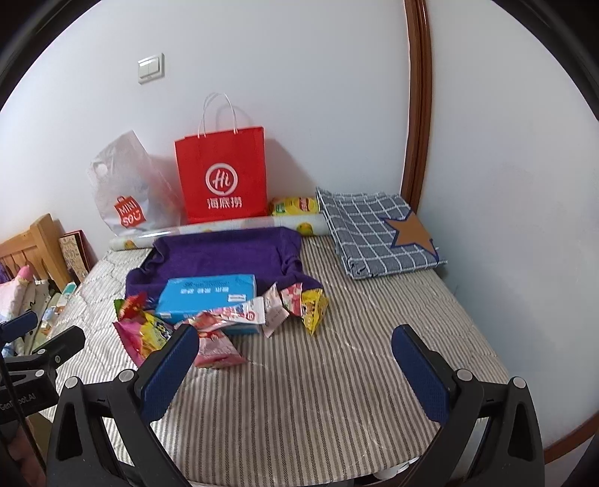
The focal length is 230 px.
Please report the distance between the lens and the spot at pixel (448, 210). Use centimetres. It's 53.1 cm away.
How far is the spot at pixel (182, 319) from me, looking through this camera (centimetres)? It's roughly 29.7 cm from the lens.
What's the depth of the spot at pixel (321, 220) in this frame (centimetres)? Somewhere near 58.5 cm.
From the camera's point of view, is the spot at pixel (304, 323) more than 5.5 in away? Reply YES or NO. YES
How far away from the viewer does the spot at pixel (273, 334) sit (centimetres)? Depth: 33.9 cm.
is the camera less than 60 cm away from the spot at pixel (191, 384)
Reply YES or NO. YES
